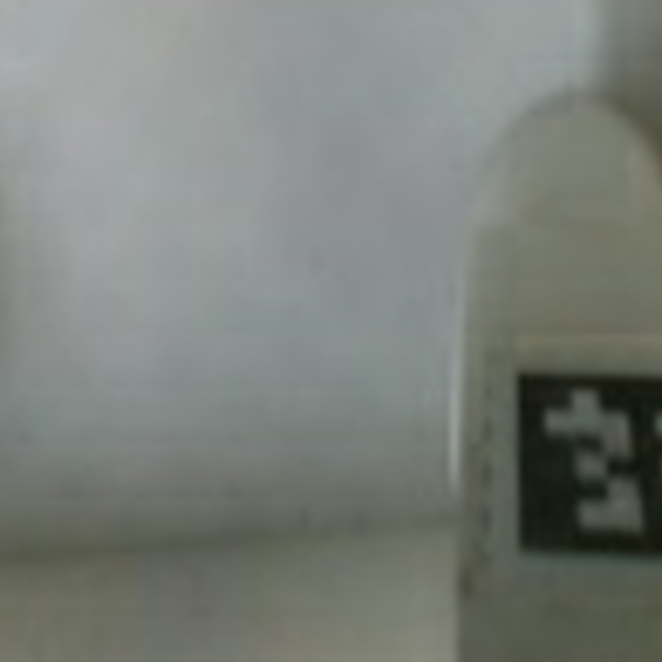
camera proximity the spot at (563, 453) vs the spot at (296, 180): The spot at (563, 453).
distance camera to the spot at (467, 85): 14.4 cm.
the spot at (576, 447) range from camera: 9.1 cm.
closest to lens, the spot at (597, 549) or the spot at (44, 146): The spot at (597, 549).
